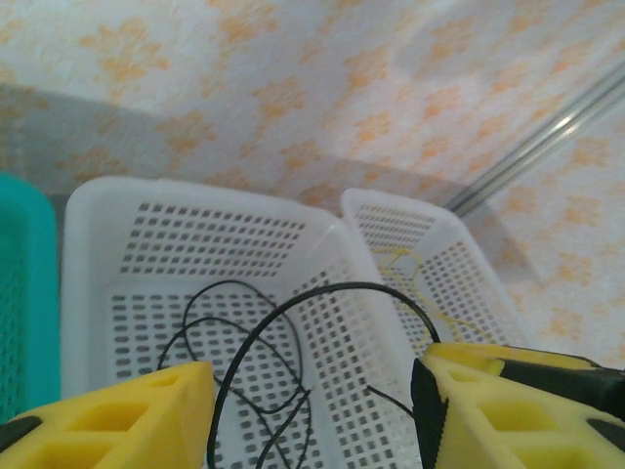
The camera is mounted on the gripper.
| distance, fingertips to the teal basket at pixel (x=29, y=269) (centimetres) | 19 |
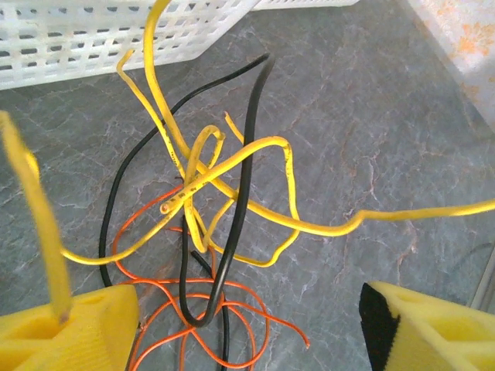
| distance, fingertips to the white basket at pixel (x=54, y=40) (centimetres) | 14 |
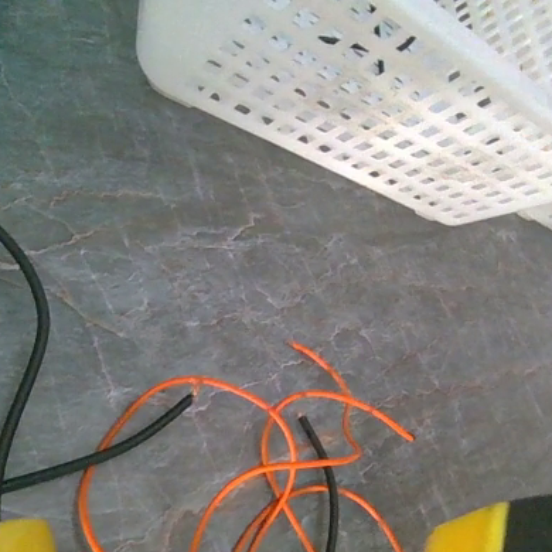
| distance, fingertips to the white basket at pixel (x=474, y=108) (centimetres) | 17 |
